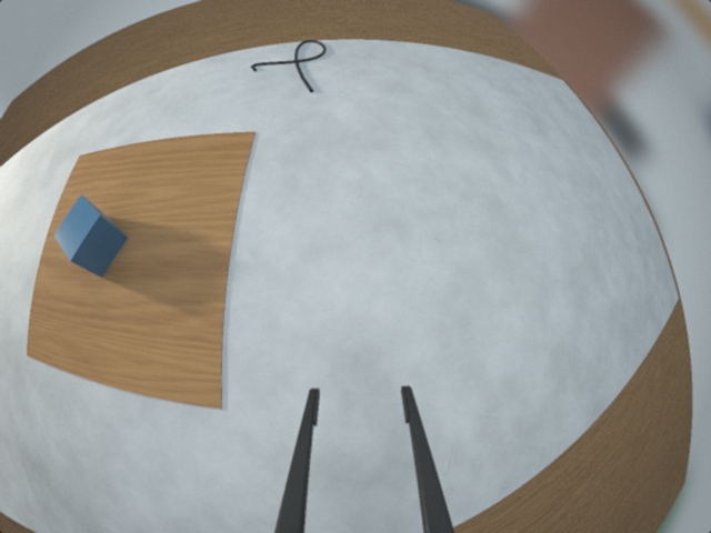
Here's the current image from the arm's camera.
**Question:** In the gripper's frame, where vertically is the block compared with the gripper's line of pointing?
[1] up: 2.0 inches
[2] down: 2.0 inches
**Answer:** 1

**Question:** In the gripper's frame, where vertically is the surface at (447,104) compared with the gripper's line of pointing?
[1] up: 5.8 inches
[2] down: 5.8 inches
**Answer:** 1

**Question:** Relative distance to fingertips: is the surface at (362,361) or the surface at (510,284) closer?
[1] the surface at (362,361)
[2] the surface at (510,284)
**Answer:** 1

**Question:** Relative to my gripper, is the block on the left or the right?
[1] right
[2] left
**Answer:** 2

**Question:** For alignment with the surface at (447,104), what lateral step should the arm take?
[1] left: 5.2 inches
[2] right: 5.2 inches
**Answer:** 2

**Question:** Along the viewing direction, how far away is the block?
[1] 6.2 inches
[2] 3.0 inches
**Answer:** 1

